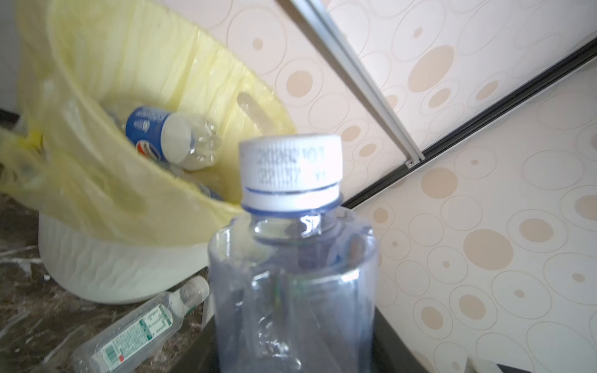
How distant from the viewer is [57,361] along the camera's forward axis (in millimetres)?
241

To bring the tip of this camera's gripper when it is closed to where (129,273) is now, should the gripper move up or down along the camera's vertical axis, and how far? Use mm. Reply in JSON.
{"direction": "down", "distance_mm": 35}

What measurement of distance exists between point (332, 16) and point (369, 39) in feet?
0.30

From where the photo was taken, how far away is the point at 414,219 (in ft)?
2.40

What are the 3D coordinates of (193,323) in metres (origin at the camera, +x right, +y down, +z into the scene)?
(-0.177, 0.220, 0.359)

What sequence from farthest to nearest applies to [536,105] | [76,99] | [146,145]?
[536,105]
[146,145]
[76,99]

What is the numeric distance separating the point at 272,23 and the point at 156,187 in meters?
0.34

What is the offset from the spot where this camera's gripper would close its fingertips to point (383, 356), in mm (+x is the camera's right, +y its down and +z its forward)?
(28, -2, -29)

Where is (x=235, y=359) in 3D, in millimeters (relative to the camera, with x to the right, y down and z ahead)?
(-19, 51, 66)

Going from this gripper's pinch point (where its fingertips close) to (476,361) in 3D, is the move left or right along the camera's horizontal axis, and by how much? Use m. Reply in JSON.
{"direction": "right", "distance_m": 0.158}

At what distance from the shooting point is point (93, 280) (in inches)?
9.38

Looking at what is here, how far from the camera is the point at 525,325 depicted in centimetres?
51.0

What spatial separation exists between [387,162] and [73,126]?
78.6 centimetres

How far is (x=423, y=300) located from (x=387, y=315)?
131 millimetres

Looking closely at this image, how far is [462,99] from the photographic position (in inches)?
23.42

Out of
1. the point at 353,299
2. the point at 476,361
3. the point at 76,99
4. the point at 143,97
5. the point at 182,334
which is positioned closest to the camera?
the point at 353,299

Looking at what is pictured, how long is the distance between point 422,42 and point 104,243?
0.60 meters

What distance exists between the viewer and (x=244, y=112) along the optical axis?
0.36 m

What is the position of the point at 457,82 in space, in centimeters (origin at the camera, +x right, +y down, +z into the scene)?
(41.8, -25.3, 54.1)

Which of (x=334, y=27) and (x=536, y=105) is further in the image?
(x=536, y=105)

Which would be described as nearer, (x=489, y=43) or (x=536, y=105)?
(x=489, y=43)

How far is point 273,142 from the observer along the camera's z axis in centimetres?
6.8

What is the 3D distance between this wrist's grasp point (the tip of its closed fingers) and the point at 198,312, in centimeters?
36.6

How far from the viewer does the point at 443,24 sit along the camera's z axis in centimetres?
41.5

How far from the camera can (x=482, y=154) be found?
2.145 feet

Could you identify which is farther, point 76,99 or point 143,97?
point 143,97

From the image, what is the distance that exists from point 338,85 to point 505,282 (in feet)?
2.13
